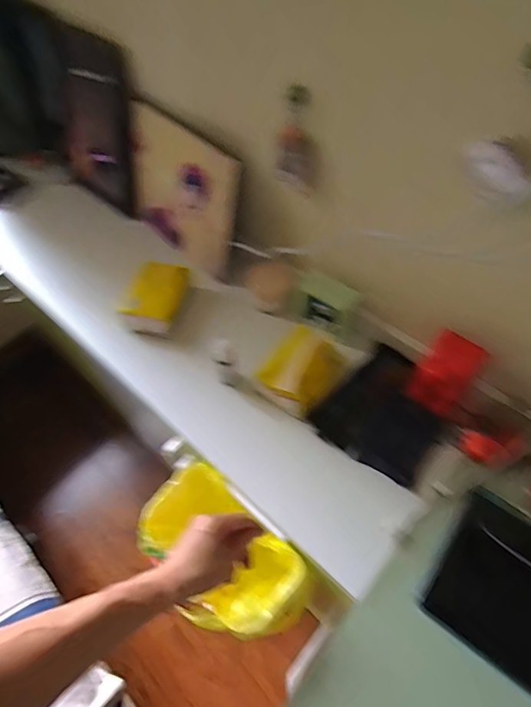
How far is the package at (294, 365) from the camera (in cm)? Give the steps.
Endpoints: (328, 338), (274, 403)
Physical span ~ 13.8 cm
Span in the image = sqrt((328 - 274)**2 + (403 - 338)**2) = 85 px
Focal length ~ 440 px
Depth = focal length * physical span / span in the image = 440 * 13.8 / 85 = 71.4 cm
